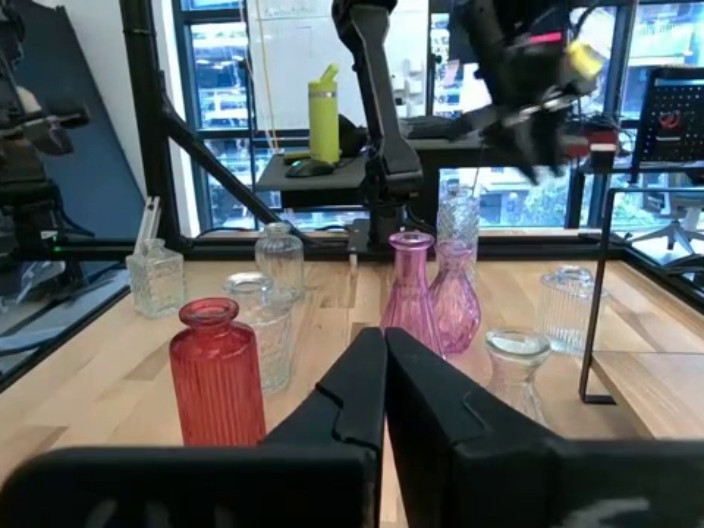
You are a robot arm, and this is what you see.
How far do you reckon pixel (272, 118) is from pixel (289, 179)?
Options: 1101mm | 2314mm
2314mm
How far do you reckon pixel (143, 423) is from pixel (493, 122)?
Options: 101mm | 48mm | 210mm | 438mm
438mm
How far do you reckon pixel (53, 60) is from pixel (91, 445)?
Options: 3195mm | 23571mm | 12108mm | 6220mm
3195mm
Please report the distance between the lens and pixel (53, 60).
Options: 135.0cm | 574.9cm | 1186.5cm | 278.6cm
278.6cm
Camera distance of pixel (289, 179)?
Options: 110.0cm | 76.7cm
110.0cm
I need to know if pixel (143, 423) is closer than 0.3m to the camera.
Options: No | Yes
No
